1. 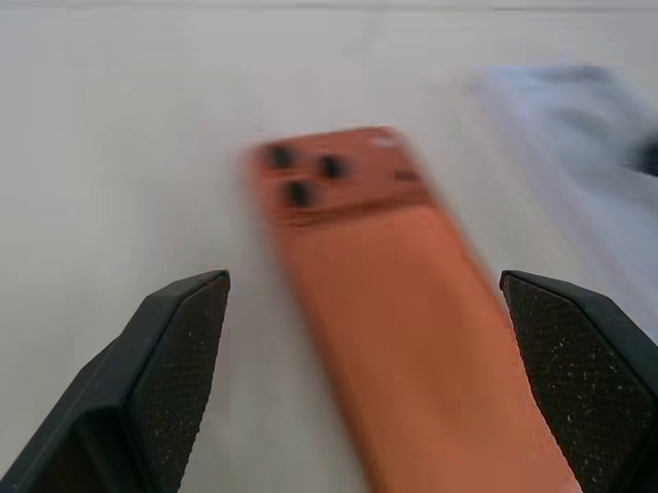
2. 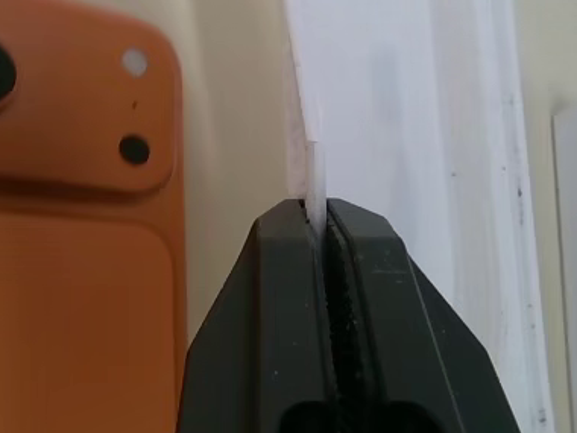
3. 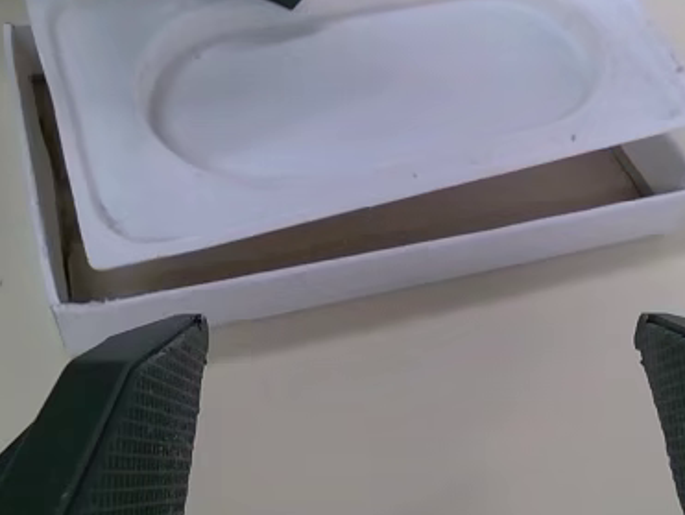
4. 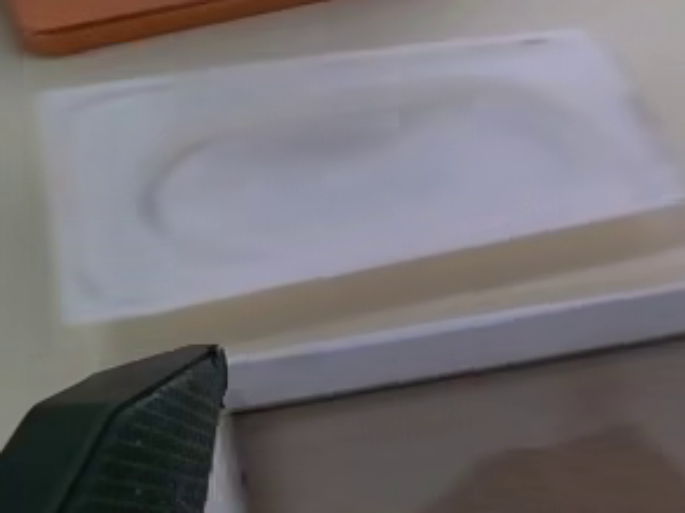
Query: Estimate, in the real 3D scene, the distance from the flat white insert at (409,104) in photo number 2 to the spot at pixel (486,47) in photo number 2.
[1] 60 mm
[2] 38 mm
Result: 2
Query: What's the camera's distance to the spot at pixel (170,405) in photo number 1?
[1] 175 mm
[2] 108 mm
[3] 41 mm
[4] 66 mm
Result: 4
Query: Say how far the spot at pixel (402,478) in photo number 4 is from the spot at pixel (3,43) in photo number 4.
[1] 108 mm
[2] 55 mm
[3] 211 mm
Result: 3
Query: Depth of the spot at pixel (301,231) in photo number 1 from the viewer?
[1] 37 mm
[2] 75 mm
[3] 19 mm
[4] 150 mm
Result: 4
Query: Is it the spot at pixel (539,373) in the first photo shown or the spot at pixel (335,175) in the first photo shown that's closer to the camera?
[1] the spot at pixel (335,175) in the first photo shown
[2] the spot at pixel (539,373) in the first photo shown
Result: 2
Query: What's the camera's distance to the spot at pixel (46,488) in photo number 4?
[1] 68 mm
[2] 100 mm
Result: 1
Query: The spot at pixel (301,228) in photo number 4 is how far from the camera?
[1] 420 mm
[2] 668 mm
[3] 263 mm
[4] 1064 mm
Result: 3
